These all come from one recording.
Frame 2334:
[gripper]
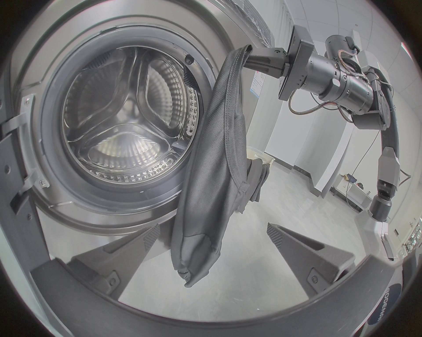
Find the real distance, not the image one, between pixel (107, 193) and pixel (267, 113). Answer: 2.09 metres
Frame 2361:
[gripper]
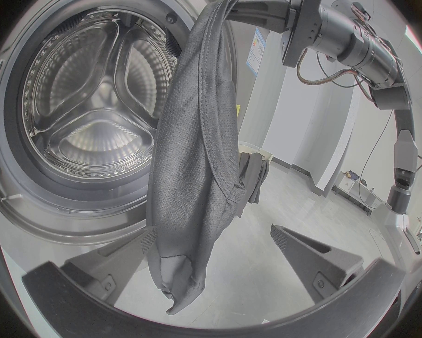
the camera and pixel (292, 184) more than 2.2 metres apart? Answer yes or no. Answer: no
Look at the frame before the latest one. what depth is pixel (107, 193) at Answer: 0.18 metres
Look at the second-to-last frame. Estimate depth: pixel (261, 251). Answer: 0.48 metres
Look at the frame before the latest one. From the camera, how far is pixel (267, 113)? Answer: 1.64 metres
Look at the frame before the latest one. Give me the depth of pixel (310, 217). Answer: 0.82 metres
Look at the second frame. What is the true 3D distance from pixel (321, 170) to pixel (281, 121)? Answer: 1.15 metres
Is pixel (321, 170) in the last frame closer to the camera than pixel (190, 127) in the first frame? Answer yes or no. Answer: no
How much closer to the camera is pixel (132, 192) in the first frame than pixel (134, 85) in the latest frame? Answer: 0.06 metres
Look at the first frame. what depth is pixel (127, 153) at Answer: 0.39 metres
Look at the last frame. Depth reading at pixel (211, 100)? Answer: 0.08 metres
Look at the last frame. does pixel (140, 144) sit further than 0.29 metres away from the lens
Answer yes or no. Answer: yes
